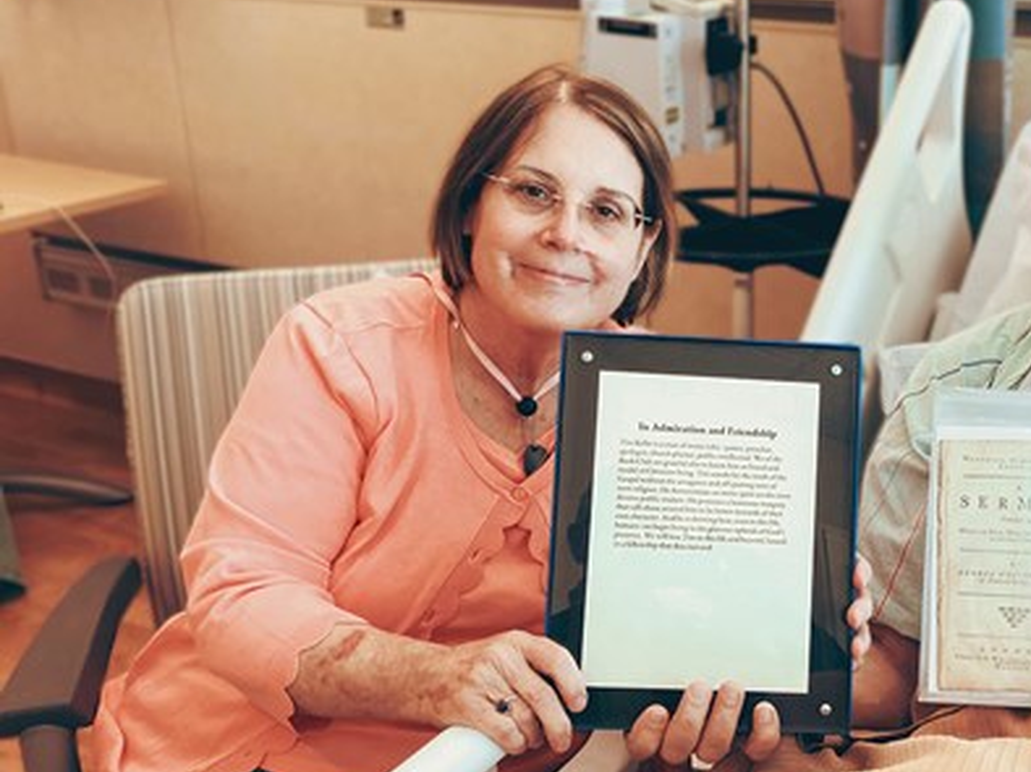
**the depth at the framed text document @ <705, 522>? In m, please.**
1.41

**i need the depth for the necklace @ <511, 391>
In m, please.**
1.62

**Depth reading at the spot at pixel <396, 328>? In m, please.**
1.61

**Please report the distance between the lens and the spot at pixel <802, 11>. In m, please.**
2.66

